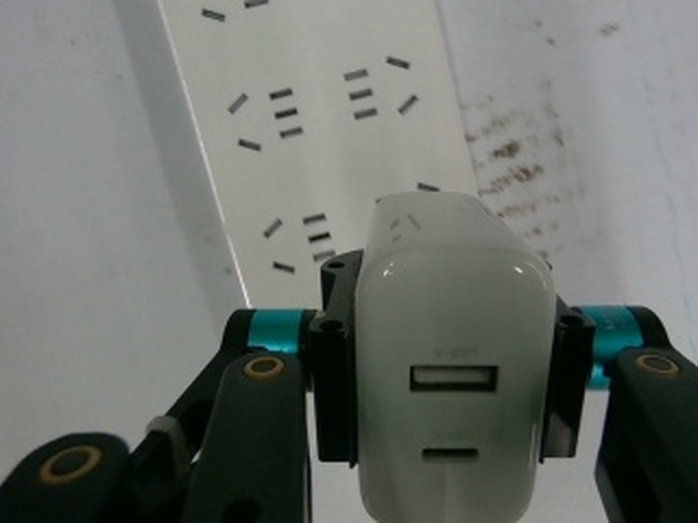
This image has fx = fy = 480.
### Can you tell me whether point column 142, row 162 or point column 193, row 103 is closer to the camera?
It looks like point column 193, row 103 is nearer.

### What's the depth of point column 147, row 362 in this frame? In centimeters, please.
The depth is 20.0cm.

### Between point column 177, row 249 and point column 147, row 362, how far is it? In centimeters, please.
Around 4.9cm.

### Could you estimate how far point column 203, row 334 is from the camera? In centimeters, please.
It's 19.7cm away.

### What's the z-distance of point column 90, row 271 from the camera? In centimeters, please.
About 19.6cm.

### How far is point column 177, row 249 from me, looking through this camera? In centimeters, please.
19.3cm from the camera.

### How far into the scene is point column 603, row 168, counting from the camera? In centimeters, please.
Approximately 18.3cm.

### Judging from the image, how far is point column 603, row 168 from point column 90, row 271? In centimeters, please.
The distance is about 20.9cm.

